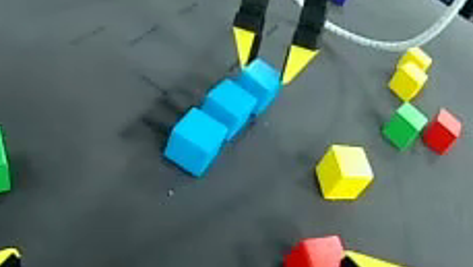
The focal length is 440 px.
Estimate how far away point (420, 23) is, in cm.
61.7
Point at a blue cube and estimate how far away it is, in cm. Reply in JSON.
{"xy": [197, 135], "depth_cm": 29.4}
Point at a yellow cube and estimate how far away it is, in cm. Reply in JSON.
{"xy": [345, 172], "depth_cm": 30.2}
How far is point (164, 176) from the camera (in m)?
0.300
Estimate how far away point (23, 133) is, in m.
0.295
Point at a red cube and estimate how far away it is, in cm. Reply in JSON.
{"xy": [312, 263], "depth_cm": 24.0}
